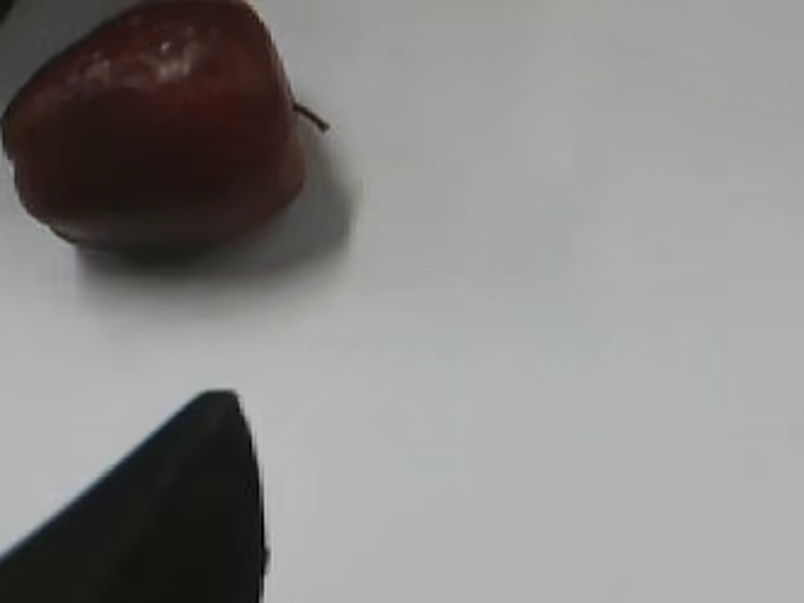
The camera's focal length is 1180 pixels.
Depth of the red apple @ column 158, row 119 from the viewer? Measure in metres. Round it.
0.31 metres
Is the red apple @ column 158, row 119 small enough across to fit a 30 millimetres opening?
no
